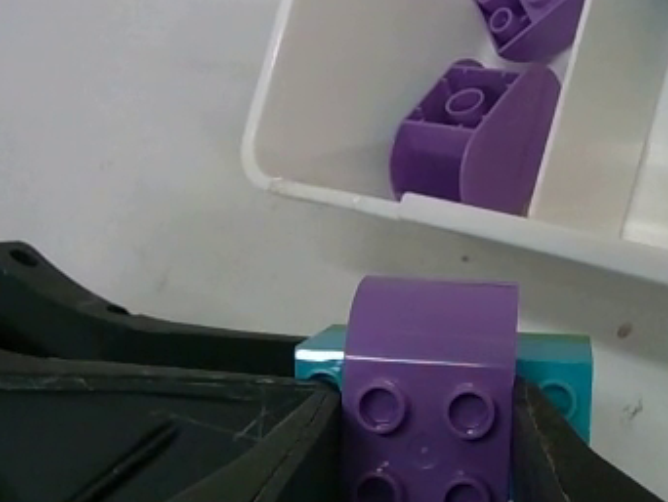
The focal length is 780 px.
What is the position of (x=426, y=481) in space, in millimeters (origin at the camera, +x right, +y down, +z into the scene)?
(16, 41, 135)

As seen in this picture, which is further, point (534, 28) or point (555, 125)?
point (534, 28)

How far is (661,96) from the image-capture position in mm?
244

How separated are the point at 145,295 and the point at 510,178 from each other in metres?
0.240

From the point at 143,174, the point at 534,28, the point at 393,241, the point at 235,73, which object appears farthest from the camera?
the point at 143,174

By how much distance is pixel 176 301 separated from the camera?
16.03 inches

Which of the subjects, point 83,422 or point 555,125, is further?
point 555,125

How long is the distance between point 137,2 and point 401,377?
0.400m

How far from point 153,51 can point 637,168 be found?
0.304 metres

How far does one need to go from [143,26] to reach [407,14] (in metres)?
0.243

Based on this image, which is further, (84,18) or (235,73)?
(84,18)

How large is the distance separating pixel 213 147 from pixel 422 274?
15.2cm

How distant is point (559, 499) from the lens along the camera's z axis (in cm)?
8.5

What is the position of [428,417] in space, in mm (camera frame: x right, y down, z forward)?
(17, 29, 134)

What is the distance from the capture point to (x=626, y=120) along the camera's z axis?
22.9cm

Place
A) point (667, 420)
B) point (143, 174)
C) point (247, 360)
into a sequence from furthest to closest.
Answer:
point (143, 174)
point (667, 420)
point (247, 360)

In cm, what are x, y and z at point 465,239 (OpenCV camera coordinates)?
(5.1, -0.4, 29.6)

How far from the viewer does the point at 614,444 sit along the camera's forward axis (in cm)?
24.2

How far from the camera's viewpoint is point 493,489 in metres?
0.133

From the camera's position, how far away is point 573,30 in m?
0.268

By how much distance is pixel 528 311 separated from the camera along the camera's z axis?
27.2 cm

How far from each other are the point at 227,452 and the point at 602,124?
13.9 cm

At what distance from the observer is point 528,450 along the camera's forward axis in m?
0.106
